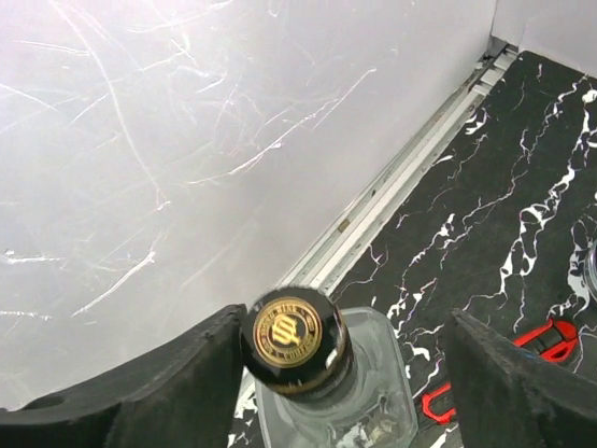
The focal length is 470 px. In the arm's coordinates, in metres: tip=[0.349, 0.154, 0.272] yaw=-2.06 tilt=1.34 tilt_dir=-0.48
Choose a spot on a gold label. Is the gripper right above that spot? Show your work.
Gold label: pixel (287, 322)
Spot straight below the gripper: (343, 318)
Gap right in the picture ≈ -0.012 m
Gap up in the picture ≈ -0.011 m
Picture right, in the arm's axes = (cos(yaw), sin(yaw)) = (cos(-2.06), sin(-2.06)) = (-0.470, -0.883)
Picture up, in the arm's axes = (-sin(yaw), cos(yaw)) = (0.883, -0.470)
Move = gap right * picture right + gap up * picture up = -0.012 * (-0.470, -0.883) + (-0.011) * (0.883, -0.470) = (-0.004, 0.016) m
Goal = tip + move = (0.349, 0.154) + (-0.004, 0.016) = (0.345, 0.170) m
Distance to move = sqrt((-0.004)^2 + 0.016^2) = 0.016 m
Lined up (within 0.02 m)? 0.016 < 0.02, so yes
